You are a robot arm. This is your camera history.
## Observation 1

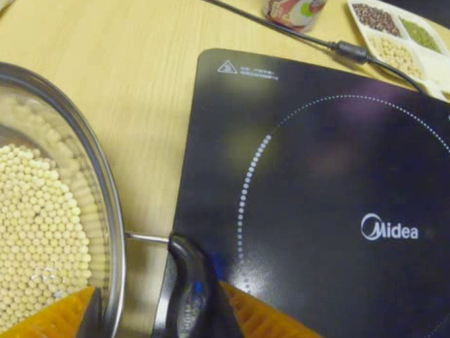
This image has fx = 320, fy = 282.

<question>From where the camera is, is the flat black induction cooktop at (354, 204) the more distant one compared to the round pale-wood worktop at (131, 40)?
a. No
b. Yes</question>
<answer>a.</answer>
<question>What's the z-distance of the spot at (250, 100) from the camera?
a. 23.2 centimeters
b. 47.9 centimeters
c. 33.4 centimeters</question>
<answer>a.</answer>
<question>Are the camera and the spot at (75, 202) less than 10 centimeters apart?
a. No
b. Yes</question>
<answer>a.</answer>
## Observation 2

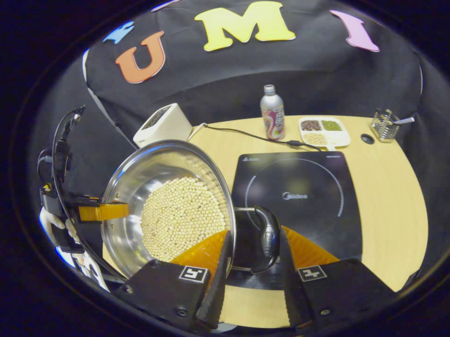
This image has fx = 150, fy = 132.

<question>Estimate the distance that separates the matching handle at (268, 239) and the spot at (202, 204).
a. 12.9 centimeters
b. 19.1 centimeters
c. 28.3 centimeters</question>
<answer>a.</answer>
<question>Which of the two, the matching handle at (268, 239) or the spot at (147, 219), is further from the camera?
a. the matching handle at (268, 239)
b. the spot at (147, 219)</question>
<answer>b.</answer>
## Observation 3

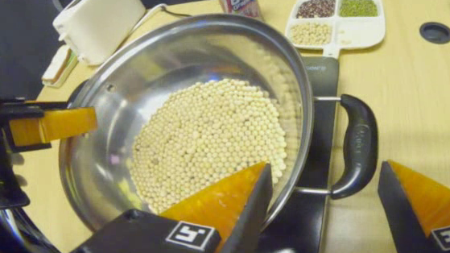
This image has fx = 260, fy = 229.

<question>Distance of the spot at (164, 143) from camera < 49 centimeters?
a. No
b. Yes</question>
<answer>b.</answer>
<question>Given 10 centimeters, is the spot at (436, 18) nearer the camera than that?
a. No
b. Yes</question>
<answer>a.</answer>
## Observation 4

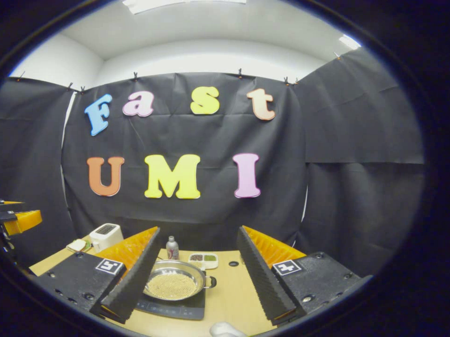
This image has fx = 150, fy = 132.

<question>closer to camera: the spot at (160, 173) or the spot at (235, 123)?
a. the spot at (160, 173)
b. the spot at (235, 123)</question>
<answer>a.</answer>
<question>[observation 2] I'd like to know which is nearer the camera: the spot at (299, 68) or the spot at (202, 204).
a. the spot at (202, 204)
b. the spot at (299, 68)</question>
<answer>a.</answer>
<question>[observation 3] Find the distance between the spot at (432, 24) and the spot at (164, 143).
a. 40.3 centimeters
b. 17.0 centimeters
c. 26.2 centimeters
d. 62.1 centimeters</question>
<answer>a.</answer>
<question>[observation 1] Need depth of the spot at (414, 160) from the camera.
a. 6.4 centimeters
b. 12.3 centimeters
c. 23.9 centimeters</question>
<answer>c.</answer>
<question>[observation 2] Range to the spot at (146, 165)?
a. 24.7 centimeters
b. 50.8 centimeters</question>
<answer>a.</answer>
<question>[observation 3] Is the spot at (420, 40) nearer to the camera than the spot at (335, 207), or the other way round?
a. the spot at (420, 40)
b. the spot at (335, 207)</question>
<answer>b.</answer>
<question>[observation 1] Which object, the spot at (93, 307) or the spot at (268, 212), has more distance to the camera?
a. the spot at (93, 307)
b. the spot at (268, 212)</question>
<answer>b.</answer>
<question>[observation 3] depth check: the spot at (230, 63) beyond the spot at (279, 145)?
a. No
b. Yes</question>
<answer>b.</answer>
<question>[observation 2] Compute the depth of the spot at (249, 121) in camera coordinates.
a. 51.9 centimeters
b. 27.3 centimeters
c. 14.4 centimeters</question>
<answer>a.</answer>
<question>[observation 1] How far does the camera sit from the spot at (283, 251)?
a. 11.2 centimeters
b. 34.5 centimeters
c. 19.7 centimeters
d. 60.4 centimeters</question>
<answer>c.</answer>
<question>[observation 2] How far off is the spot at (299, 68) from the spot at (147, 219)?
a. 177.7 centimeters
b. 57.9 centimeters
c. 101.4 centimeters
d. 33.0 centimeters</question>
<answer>b.</answer>
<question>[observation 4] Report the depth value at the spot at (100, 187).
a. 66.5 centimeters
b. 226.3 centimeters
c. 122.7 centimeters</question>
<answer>a.</answer>
